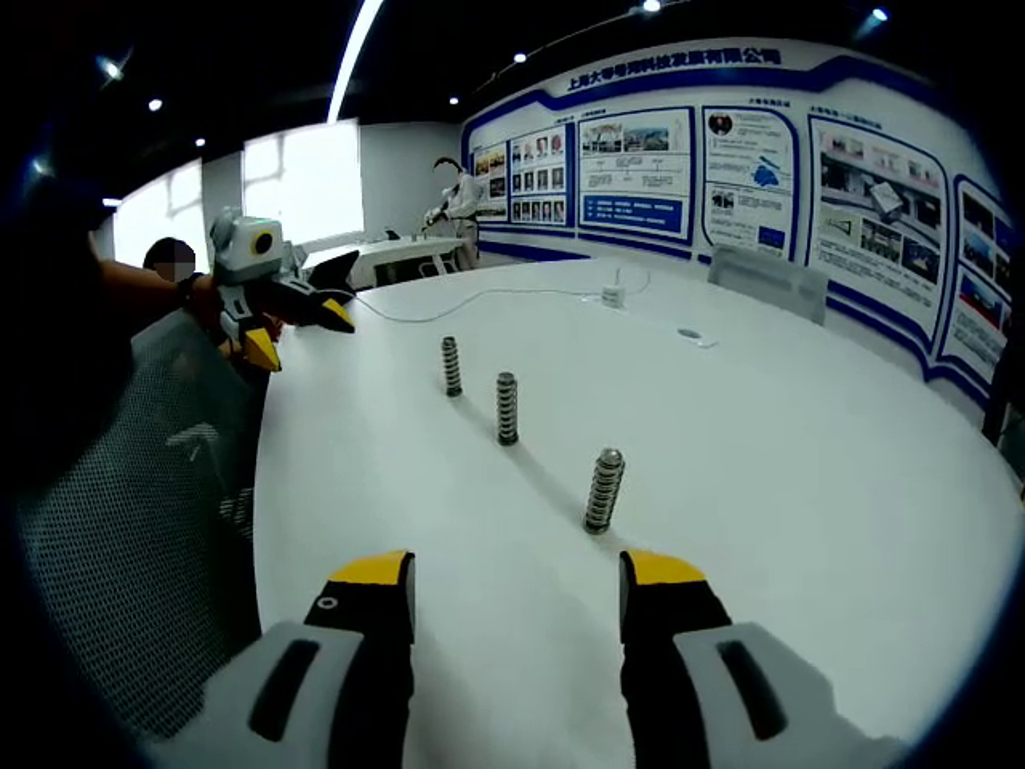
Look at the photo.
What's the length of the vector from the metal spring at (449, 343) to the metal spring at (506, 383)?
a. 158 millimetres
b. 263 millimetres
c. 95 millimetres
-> c
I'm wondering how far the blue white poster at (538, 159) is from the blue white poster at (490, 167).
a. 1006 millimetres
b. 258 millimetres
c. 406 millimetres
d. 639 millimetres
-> a
